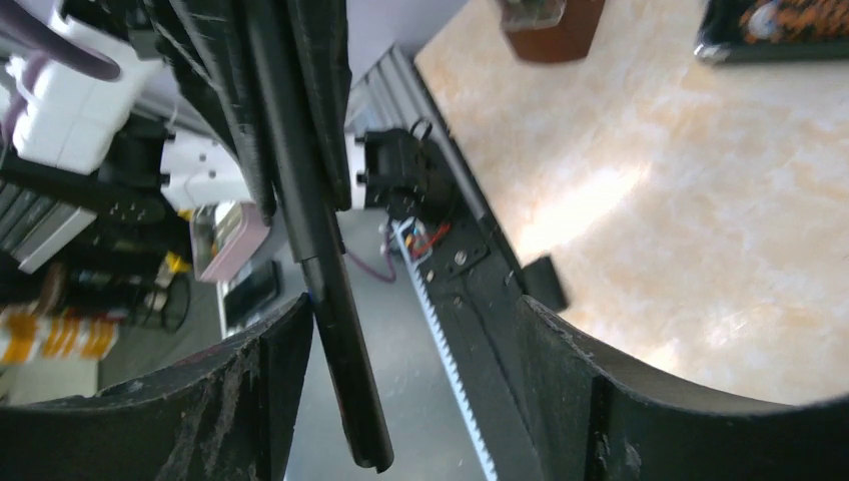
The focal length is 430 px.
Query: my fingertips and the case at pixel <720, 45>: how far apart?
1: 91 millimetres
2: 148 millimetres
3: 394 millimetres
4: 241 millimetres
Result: 3
